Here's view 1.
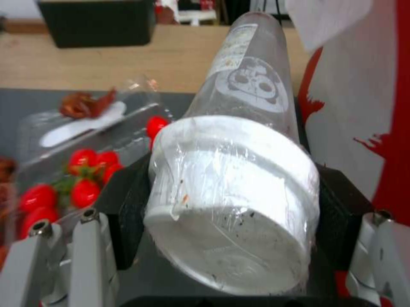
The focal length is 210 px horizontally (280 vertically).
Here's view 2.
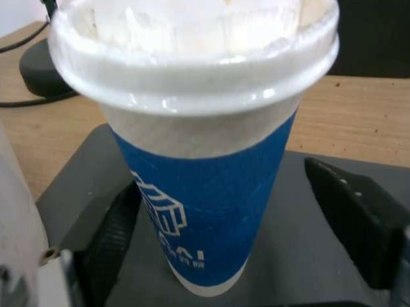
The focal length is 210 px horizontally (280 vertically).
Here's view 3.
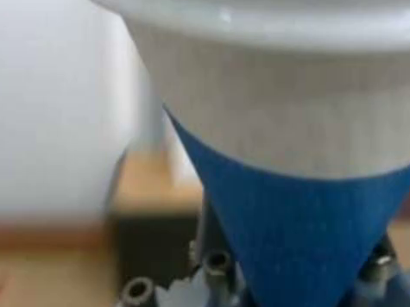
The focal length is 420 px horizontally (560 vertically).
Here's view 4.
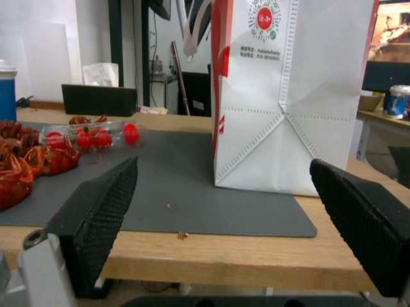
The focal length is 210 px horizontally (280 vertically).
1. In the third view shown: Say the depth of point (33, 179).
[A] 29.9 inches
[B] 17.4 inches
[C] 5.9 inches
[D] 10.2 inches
B
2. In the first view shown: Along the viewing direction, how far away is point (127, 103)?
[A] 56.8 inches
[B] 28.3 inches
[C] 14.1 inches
C
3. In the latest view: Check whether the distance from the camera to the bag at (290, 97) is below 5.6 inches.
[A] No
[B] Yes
A
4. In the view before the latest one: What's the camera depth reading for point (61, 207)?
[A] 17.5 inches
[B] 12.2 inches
A
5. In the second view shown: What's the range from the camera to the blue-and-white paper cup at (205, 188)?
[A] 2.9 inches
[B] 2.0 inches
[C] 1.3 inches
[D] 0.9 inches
A
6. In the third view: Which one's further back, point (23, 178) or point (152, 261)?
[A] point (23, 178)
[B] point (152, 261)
A
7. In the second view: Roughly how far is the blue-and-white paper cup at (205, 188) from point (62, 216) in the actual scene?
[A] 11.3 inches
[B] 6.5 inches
B
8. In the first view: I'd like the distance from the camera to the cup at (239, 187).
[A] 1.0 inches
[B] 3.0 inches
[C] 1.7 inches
B
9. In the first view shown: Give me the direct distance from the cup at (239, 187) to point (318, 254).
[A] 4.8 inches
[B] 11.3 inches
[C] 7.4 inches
C
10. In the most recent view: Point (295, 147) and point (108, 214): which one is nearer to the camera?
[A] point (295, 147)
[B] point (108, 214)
B
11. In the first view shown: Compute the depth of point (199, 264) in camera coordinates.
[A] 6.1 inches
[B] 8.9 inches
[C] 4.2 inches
C
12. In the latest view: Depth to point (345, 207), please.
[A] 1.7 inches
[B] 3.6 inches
B
